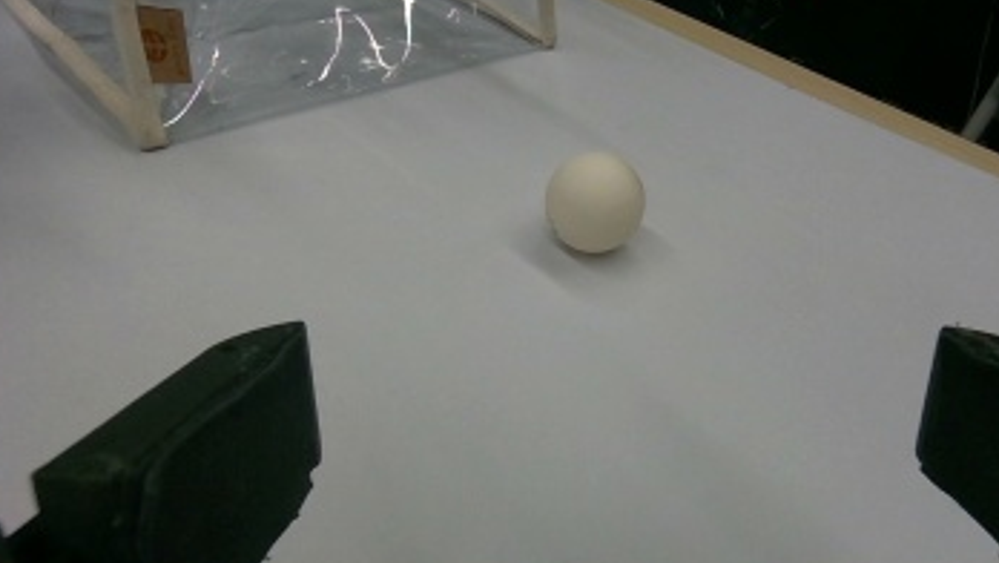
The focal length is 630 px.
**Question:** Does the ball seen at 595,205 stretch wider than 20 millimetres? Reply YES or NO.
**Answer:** YES

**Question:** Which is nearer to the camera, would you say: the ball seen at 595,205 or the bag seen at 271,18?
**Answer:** the ball

